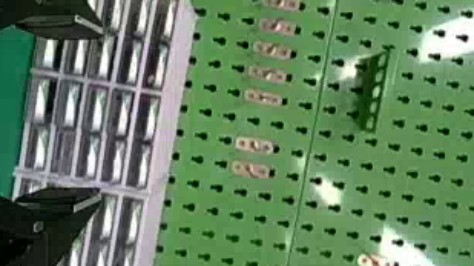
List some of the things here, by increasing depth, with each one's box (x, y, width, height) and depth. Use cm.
- silver metal piece: [253, 42, 42, 18]; 67.1 cm
- silver metal piece: [259, 18, 39, 19]; 67.1 cm
- silver metal piece: [249, 65, 39, 18]; 67.1 cm
- silver metal piece: [244, 89, 40, 17]; 67.2 cm
- silver metal piece: [235, 137, 40, 18]; 67.6 cm
- silver metal piece: [232, 160, 40, 18]; 67.8 cm

